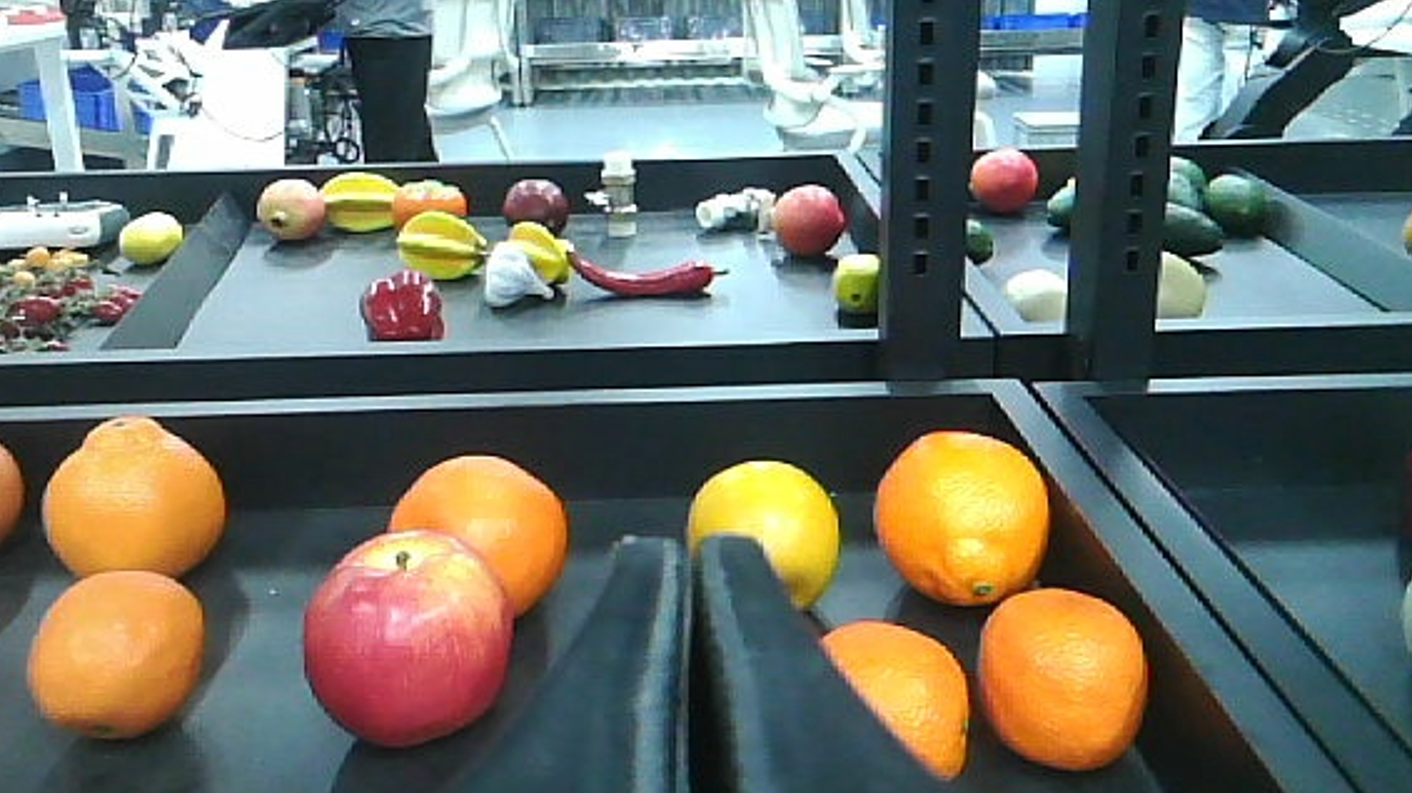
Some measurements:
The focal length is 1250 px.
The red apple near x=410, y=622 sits 22.5 in from the camera.
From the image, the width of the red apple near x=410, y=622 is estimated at 3.7 in.
